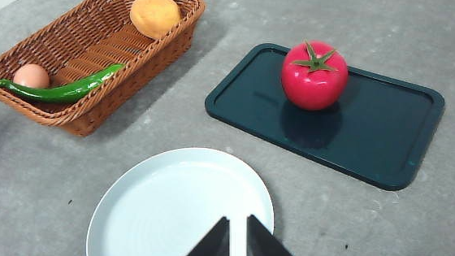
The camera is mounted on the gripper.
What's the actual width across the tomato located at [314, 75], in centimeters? 7.6
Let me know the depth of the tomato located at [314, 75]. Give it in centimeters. 41.5
